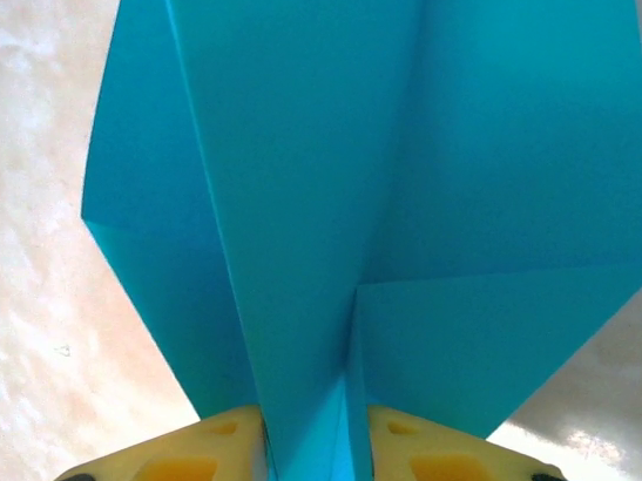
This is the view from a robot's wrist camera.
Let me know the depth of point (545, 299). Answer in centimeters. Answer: The depth is 8.0cm.
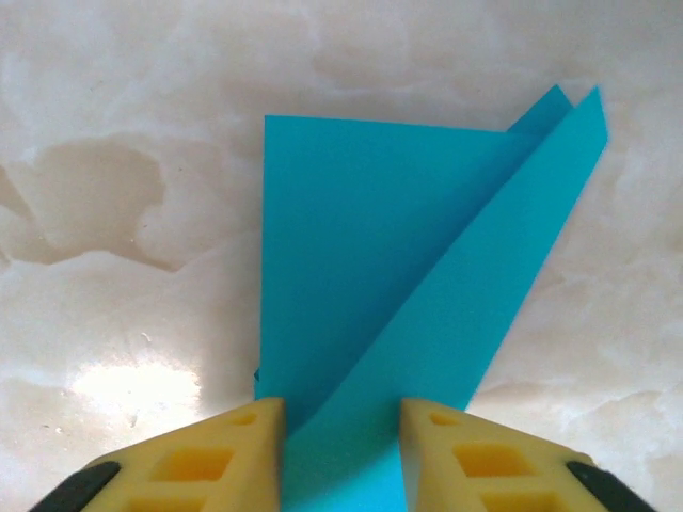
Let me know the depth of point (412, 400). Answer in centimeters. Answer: The depth is 8.7cm.
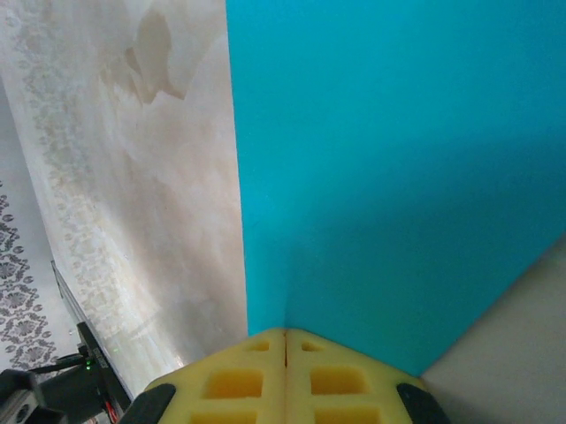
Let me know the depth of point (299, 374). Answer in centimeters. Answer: The depth is 6.7cm.
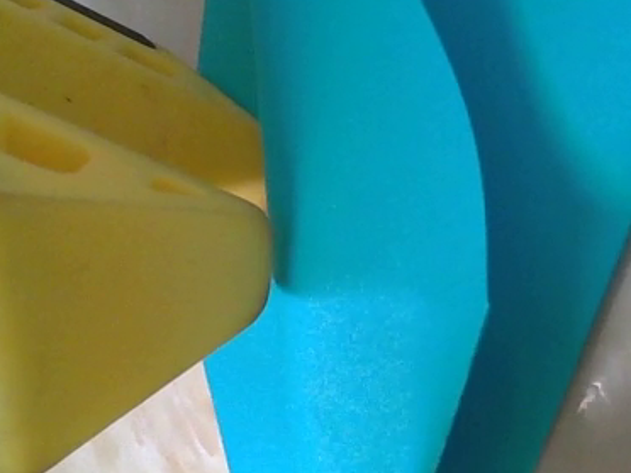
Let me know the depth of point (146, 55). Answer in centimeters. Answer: The depth is 12.7cm.
